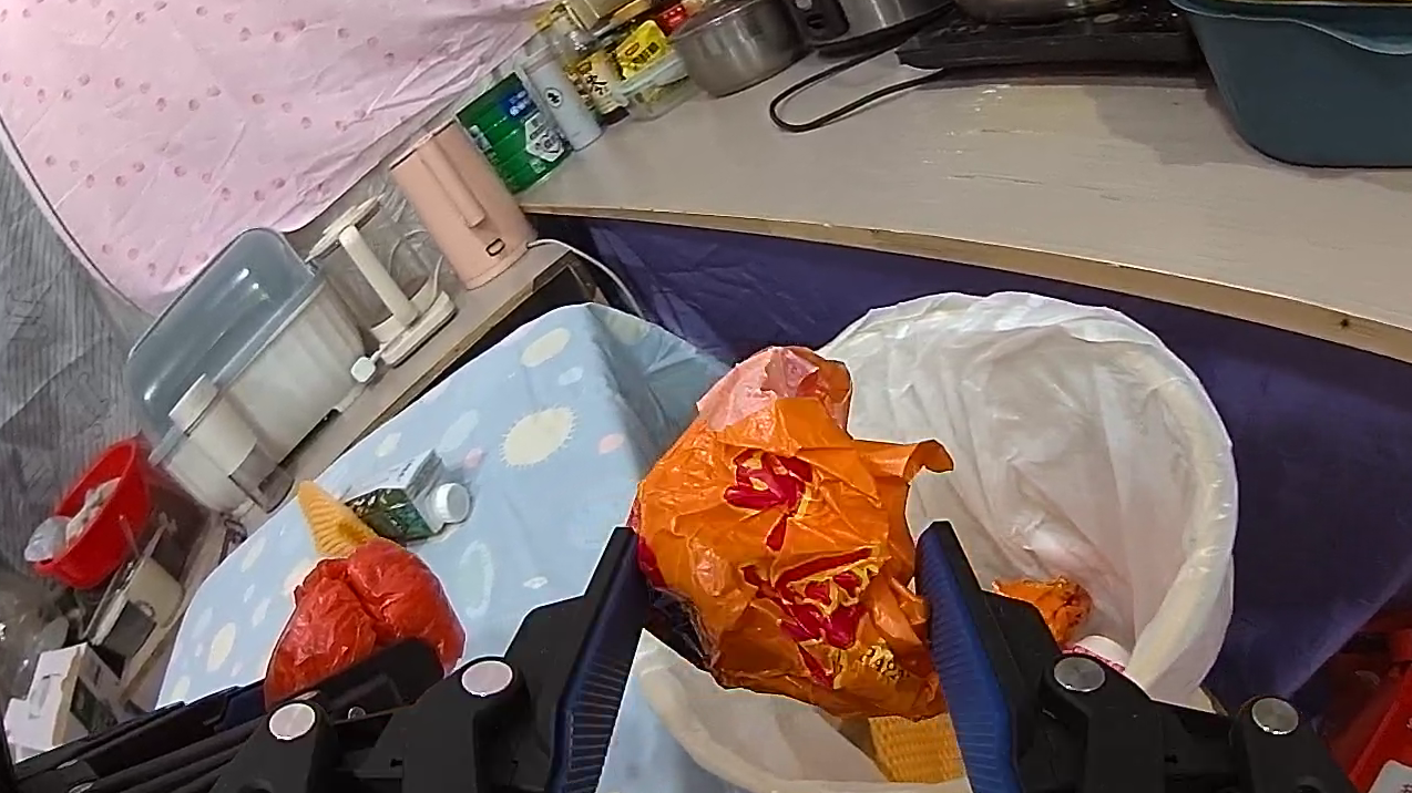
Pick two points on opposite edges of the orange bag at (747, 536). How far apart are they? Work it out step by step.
Physical span ~ 4.7 cm
Edges: (637, 533), (914, 541)
Apparent span = sqrt((914 - 637)**2 + (541 - 533)**2) = 277 px
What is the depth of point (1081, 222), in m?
0.328
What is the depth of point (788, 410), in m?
0.123
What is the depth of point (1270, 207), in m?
0.268
